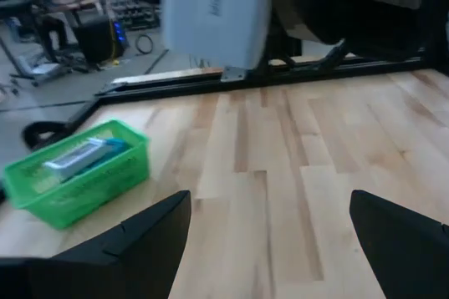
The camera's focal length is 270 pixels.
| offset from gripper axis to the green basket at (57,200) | Left by 22cm and down by 9cm. |
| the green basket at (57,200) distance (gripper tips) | 29cm. |
